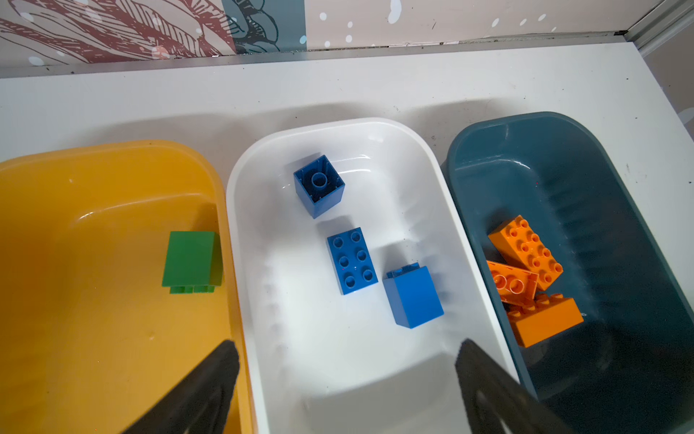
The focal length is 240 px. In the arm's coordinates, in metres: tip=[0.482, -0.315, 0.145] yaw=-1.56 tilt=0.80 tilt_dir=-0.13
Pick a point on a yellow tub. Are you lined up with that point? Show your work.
Yellow tub: pixel (102, 341)
Spot straight below the gripper: (322, 323)
Error right in the picture ≈ -0.168 m
Error up in the picture ≈ -0.009 m
Picture right, in the arm's axes = (cos(yaw), sin(yaw)) = (cos(-1.56), sin(-1.56)) = (0.011, -1.000)
Picture up, in the arm's axes = (-sin(yaw), cos(yaw)) = (1.000, 0.011)
Move = error right × picture right + error up × picture up = -0.168 × (0.011, -1.000) + (-0.009) × (1.000, 0.011) = (-0.011, 0.168) m
Goal = tip + move = (0.482, -0.315) + (-0.011, 0.168) = (0.471, -0.147) m
Distance to move = √((-0.011)² + 0.168²) = 0.168 m
Lined up (within 0.02 m)? 0.168 ≥ 0.02, so no
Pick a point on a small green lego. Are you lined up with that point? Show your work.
Small green lego: pixel (193, 254)
Spot straight below the gripper: (322, 323)
Error right in the picture ≈ -0.100 m
Error up in the picture ≈ 0.049 m
Picture right, in the arm's axes = (cos(yaw), sin(yaw)) = (cos(-1.56), sin(-1.56)) = (0.011, -1.000)
Picture up, in the arm's axes = (-sin(yaw), cos(yaw)) = (1.000, 0.011)
Move = error right × picture right + error up × picture up = -0.100 × (0.011, -1.000) + 0.049 × (1.000, 0.011) = (0.048, 0.101) m
Goal = tip + move = (0.482, -0.315) + (0.048, 0.101) = (0.530, -0.214) m
Distance to move = √(0.048² + 0.101²) = 0.112 m
Lined up (within 0.02 m)? 0.112 ≥ 0.02, so no
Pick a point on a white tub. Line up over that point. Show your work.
White tub: pixel (348, 373)
Spot straight below the gripper: (322, 323)
Error right in the picture ≈ 0.023 m
Error up in the picture ≈ -0.036 m
Picture right, in the arm's axes = (cos(yaw), sin(yaw)) = (cos(-1.56), sin(-1.56)) = (0.011, -1.000)
Picture up, in the arm's axes = (-sin(yaw), cos(yaw)) = (1.000, 0.011)
Move = error right × picture right + error up × picture up = 0.023 × (0.011, -1.000) + (-0.036) × (1.000, 0.011) = (-0.036, -0.023) m
Goal = tip + move = (0.482, -0.315) + (-0.036, -0.023) = (0.446, -0.338) m
Distance to move = √((-0.036)² + (-0.023)²) = 0.043 m
Lined up to begin with (within 0.02 m)? 0.043 ≥ 0.02, so no
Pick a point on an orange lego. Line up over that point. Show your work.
Orange lego: pixel (519, 245)
Spot straight below the gripper: (322, 323)
Error right in the picture ≈ 0.186 m
Error up in the picture ≈ 0.063 m
Picture right, in the arm's axes = (cos(yaw), sin(yaw)) = (cos(-1.56), sin(-1.56)) = (0.011, -1.000)
Picture up, in the arm's axes = (-sin(yaw), cos(yaw)) = (1.000, 0.011)
Move = error right × picture right + error up × picture up = 0.186 × (0.011, -1.000) + 0.063 × (1.000, 0.011) = (0.065, -0.185) m
Goal = tip + move = (0.482, -0.315) + (0.065, -0.185) = (0.547, -0.500) m
Distance to move = √(0.065² + (-0.185)²) = 0.196 m
Lined up to begin with (within 0.02 m)? 0.196 ≥ 0.02, so no
